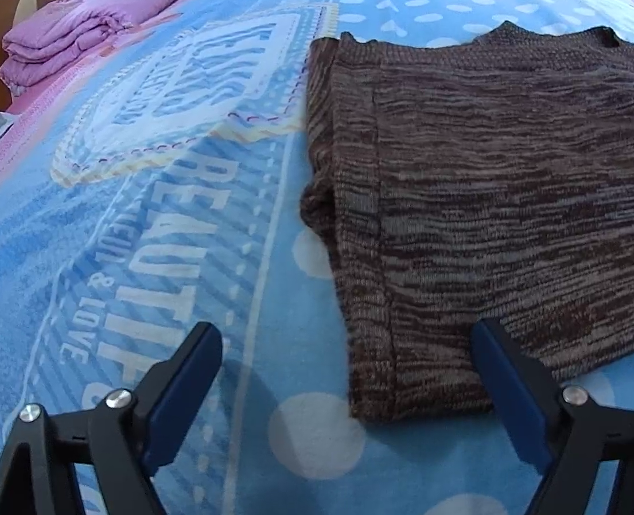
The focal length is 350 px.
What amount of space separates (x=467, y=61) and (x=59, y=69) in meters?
0.936

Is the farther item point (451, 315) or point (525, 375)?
point (451, 315)

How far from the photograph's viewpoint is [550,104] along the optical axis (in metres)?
0.164

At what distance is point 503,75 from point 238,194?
7.48 inches

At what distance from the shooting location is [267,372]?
113mm

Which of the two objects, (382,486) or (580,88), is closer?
(382,486)

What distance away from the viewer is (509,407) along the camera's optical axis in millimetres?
73

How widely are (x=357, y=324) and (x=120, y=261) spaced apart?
0.124 meters

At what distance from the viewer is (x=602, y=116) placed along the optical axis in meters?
0.149

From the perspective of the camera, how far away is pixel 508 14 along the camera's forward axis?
276mm

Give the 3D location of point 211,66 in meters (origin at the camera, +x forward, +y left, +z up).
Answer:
(0.296, 0.107, 0.185)

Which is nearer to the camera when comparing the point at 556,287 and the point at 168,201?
the point at 556,287

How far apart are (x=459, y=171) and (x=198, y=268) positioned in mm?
123

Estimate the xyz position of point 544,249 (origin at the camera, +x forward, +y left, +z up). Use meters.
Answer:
(0.115, -0.088, 0.001)

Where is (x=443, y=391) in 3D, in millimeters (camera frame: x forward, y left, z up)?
(95, -37, -41)

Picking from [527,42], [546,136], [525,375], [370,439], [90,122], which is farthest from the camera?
[90,122]

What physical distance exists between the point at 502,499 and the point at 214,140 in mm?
219

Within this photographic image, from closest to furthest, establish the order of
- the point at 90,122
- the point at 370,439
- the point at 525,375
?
the point at 525,375
the point at 370,439
the point at 90,122

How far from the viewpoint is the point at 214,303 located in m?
0.134

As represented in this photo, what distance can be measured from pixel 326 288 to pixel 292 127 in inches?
4.34

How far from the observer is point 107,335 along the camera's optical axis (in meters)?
0.134

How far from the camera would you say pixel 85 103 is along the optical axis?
1.149ft

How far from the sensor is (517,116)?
0.162 meters
